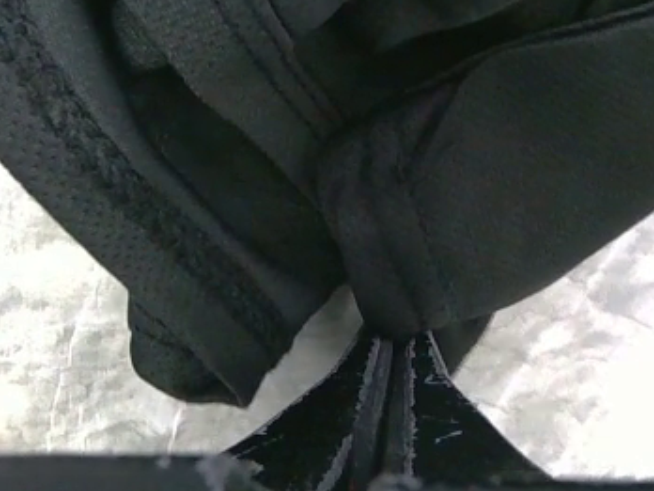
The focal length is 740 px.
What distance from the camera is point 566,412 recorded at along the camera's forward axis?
187mm

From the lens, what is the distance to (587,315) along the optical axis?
0.177m

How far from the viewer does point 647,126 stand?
0.123 meters

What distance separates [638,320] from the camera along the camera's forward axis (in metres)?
0.183

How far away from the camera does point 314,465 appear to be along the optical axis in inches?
3.04

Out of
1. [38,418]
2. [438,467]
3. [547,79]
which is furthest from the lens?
[38,418]

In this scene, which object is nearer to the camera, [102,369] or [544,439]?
[102,369]

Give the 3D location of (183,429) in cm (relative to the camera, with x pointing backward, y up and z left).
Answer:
(-15.9, -3.8, 2.9)

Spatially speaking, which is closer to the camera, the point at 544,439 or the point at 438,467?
the point at 438,467

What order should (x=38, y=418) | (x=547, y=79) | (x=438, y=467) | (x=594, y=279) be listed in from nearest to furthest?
(x=438, y=467) → (x=547, y=79) → (x=38, y=418) → (x=594, y=279)

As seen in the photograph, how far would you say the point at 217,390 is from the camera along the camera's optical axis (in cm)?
14.2

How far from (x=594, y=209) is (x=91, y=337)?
9.8cm

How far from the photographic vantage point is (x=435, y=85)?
0.124 metres

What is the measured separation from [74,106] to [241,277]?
0.040 metres

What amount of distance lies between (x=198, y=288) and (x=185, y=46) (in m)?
0.042

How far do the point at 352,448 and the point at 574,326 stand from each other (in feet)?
0.365

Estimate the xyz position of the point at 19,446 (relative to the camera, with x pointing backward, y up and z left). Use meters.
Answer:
(-0.151, -0.039, 0.059)

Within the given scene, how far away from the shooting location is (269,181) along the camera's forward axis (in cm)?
12.8

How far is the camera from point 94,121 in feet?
0.339

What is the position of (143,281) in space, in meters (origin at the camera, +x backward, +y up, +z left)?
(-0.116, -0.005, 0.027)

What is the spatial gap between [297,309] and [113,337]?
3.7 centimetres

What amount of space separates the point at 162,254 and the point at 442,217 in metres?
0.047

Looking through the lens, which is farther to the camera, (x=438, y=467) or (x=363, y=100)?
(x=363, y=100)
